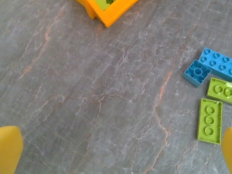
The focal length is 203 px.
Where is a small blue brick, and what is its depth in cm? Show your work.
Location: (197, 73)
Opposite edges: (188, 67), (204, 79)
Size in the image = √((204 - 188)² + (79 - 67)²) = 20 px
Physical size ≈ 3.1 cm
Depth = focal length × physical size / size in the image = 203 × 3.1 / 20 = 31.5 cm
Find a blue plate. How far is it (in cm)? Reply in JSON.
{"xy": [220, 63], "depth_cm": 33.5}
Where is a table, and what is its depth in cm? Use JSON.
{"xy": [86, 107], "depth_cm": 35.1}
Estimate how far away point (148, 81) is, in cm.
35.7
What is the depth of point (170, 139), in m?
0.313
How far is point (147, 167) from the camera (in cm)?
30.1
